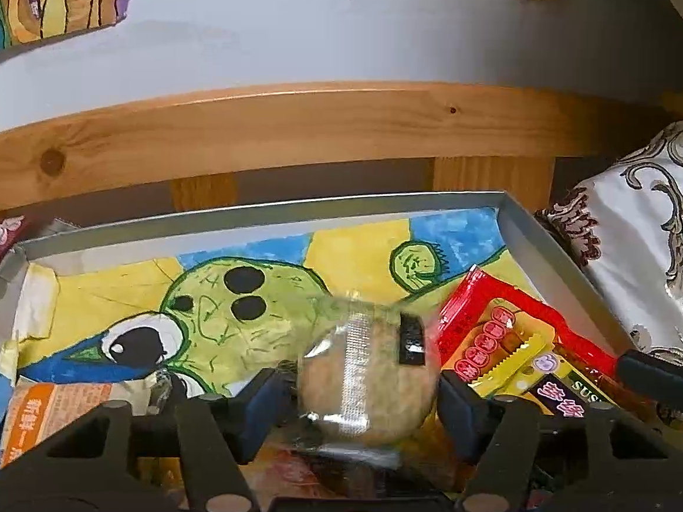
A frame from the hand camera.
**Question:** Suppose a calibration error shifted a marker from the red packet at [500, 334] to the round cake. In which direction is the shift, left or right?
**Answer:** left

**Question:** Which side of the frame, left or right, holds the grey shallow box at [541, 246]?
**Answer:** right

**Question:** If the photo were mistakenly rotated 180 degrees and then flipped top-to-bottom, which side of centre would the red packet at [500, 334] be on, right or left?
**Answer:** left

**Question:** Shove the round cake toward the painted drawing: does it go right or left in this picture?
**Answer:** left

